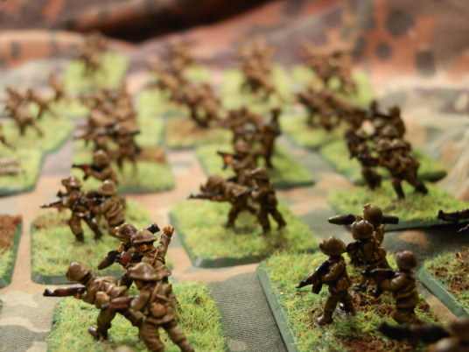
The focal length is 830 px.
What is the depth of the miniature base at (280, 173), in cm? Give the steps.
Edges: (200, 163), (307, 170)
Real span ≈ 3.6 cm
Span in the image = √((307 - 200)² + (170 - 163)²) = 107 px
Distance from the camera = focal length × real span / span in the image = 830 × 3.6 / 107 = 27.9 cm
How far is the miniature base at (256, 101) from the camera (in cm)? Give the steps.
Edges: (220, 93), (292, 88)
Real span ≈ 3.4 cm
Span in the image = √((292 - 220)² + (93 - 88)²) = 72 px
Distance from the camera = focal length × real span / span in the image = 830 × 3.4 / 72 = 39.2 cm
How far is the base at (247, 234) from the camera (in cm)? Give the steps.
Edges: (177, 233), (313, 233)
Real span ≈ 3.6 cm
Span in the image = 313 - 177 = 136 px
Distance from the camera = focal length × real span / span in the image = 830 × 3.6 / 136 = 22.0 cm
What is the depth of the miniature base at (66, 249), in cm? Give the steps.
Edges: (30, 238), (152, 222)
Real span ≈ 3.2 cm
Span in the image = √((152 - 30)² + (238 - 222)²) = 123 px
Distance from the camera = focal length × real span / span in the image = 830 × 3.2 / 123 = 21.6 cm
